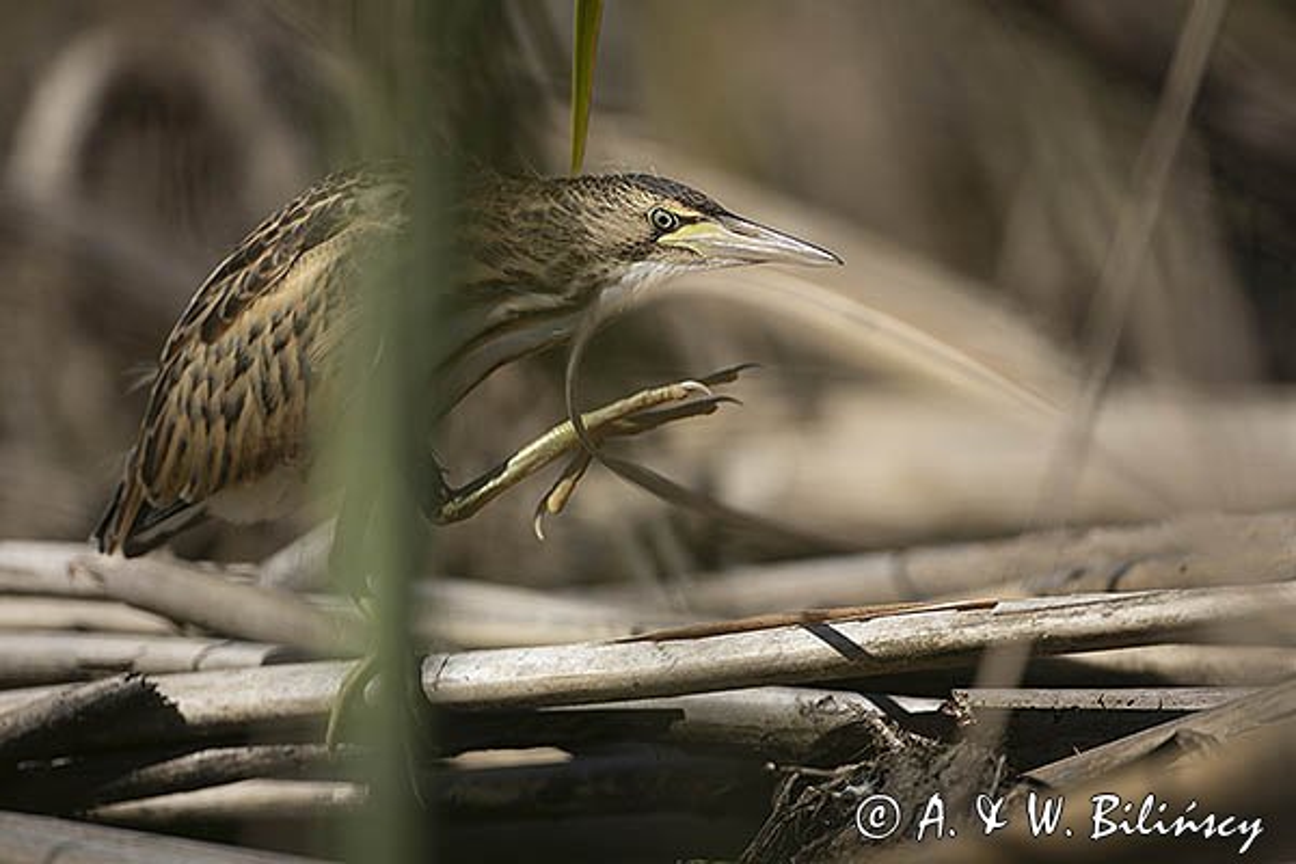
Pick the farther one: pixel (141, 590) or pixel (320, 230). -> pixel (141, 590)
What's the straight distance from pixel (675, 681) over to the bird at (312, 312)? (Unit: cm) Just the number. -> 18.9
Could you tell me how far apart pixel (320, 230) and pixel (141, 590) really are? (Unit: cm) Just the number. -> 21.2
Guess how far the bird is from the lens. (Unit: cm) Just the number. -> 97.5
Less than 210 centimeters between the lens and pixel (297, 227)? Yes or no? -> yes
